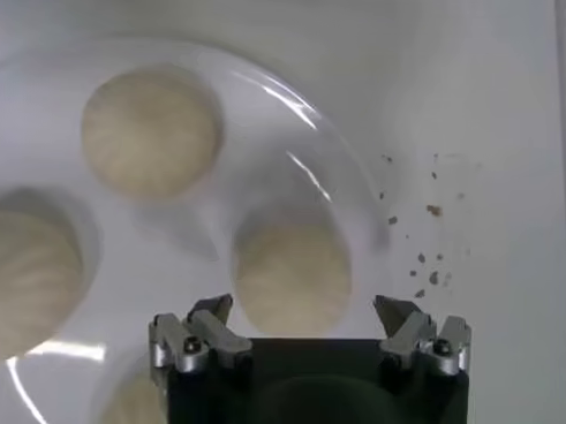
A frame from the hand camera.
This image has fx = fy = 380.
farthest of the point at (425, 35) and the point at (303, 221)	the point at (425, 35)
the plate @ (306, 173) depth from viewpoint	274 millimetres
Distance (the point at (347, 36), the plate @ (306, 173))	121 millimetres
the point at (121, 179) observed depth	242 millimetres
